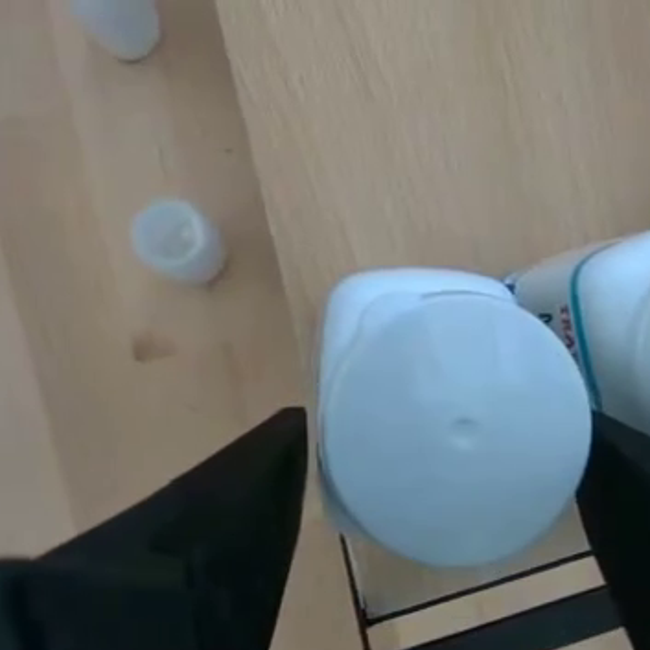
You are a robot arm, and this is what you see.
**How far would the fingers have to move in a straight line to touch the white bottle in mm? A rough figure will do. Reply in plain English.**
Around 26 mm to the white bottle.

